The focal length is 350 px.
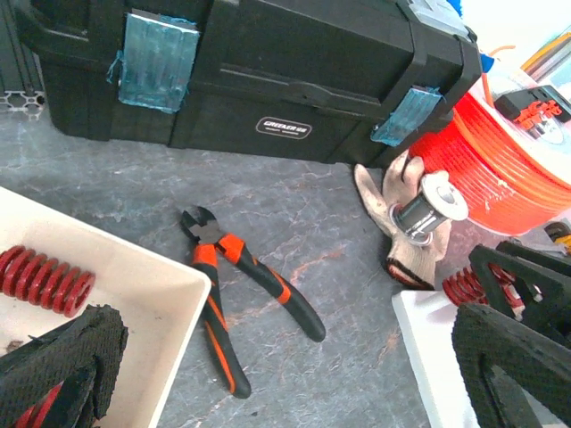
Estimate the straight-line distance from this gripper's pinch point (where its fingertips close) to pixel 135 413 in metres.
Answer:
0.184

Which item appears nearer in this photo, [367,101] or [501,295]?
[501,295]

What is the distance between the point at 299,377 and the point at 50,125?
309 millimetres

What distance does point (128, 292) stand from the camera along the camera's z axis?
0.246m

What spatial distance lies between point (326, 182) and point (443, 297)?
0.185 metres

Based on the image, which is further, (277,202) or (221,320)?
(277,202)

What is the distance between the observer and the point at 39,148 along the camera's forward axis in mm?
293

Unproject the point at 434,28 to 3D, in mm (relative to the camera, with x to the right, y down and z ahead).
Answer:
(137, -182, 329)

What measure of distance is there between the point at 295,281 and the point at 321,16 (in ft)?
0.738

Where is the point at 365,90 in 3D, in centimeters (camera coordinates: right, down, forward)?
(7.2, -12.3, 33.5)

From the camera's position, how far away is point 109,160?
0.315 meters

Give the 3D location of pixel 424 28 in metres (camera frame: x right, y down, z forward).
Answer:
(0.124, -0.176, 0.321)

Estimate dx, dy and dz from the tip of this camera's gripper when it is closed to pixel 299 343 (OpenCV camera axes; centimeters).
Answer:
(0.6, 7.3, 20.0)

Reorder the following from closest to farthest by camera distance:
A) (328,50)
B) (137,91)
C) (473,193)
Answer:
1. (137,91)
2. (328,50)
3. (473,193)

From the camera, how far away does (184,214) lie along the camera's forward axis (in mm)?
306

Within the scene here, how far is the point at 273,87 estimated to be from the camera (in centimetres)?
29.9

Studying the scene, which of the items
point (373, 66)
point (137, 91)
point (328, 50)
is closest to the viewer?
point (137, 91)

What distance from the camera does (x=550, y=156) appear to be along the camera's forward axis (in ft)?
1.491

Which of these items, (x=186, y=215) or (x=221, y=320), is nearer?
(x=221, y=320)

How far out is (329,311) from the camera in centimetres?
32.6

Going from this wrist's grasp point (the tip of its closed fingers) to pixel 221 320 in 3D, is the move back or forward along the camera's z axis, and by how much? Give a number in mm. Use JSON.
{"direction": "forward", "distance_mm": 163}

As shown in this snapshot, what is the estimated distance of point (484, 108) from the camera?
431mm

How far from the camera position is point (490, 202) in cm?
48.3

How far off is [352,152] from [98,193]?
282 mm

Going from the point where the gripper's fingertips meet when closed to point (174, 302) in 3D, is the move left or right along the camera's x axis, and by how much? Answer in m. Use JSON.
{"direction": "left", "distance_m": 0.081}

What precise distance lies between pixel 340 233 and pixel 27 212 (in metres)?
0.281

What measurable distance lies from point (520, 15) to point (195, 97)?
1.947 feet
